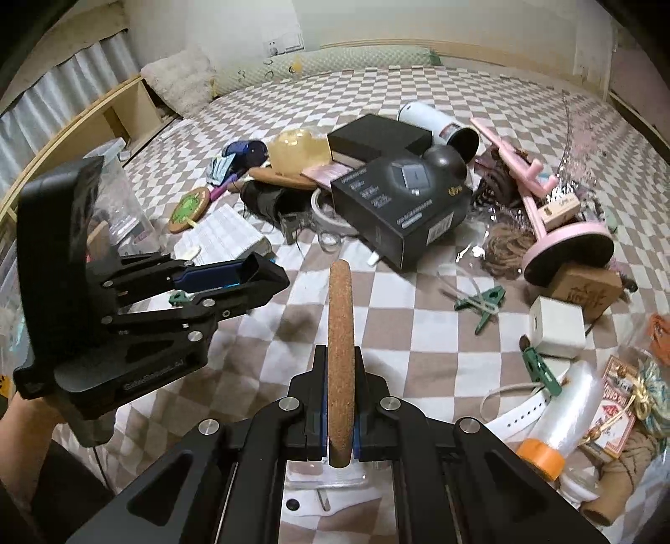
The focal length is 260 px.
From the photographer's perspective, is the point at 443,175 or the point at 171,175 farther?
the point at 171,175

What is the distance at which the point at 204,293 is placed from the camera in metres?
0.138

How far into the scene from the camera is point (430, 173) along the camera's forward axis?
0.223m

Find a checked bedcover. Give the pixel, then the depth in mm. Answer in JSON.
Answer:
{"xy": [398, 335], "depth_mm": 203}

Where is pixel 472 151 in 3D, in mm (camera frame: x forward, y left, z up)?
(301, -196, 199)

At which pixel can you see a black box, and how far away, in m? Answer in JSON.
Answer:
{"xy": [401, 209], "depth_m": 0.202}

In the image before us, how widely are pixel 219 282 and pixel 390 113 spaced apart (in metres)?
0.467

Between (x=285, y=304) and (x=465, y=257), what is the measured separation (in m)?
0.181

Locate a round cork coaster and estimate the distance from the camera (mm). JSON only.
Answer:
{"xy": [340, 355], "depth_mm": 73}

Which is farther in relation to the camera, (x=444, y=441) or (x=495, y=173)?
(x=495, y=173)

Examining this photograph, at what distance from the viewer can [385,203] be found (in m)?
0.208

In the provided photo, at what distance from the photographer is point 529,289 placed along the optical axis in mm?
201

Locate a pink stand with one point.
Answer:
[565,247]

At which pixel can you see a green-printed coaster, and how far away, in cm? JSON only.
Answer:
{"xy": [186, 209], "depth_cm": 37.2}

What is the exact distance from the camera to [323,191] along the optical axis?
11.29 inches

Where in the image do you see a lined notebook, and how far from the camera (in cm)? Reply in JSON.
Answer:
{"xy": [222, 234], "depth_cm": 27.7}

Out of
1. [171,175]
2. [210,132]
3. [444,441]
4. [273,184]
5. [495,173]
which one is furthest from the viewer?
[210,132]

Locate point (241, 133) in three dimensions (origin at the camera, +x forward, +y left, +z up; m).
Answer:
(0.510, 0.229, 0.369)

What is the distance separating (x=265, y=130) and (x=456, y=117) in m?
0.402

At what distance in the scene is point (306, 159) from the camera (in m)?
0.270

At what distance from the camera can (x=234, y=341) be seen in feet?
0.738

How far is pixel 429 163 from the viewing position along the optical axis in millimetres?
232

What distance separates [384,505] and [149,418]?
235mm
